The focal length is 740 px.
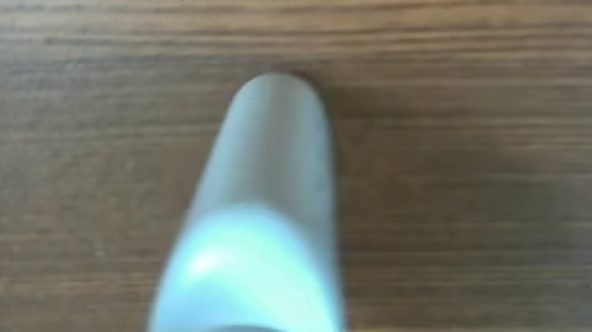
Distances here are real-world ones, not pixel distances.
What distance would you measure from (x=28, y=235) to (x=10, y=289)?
0.066 feet

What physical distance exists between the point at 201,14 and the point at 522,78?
0.279 ft

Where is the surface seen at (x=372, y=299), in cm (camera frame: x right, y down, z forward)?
(2.3, 4.0, 21.8)

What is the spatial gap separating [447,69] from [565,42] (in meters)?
0.031

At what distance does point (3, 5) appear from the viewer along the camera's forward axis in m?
0.193

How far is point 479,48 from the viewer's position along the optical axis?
19.1 centimetres

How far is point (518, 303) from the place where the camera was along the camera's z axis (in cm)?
21.6

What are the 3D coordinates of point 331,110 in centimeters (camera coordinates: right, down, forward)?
(1.0, -1.5, 19.9)

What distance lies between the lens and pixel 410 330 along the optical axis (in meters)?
0.221

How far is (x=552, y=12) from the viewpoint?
0.187 m

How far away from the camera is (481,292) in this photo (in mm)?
215

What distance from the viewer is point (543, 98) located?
195 millimetres

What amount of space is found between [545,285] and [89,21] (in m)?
0.147

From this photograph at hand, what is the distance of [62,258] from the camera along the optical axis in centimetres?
21.7

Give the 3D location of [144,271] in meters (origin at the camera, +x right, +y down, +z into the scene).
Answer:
(-0.044, 0.031, 0.218)

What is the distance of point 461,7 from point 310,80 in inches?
1.68

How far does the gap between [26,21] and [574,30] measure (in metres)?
0.142

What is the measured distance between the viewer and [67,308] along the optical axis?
8.80 inches
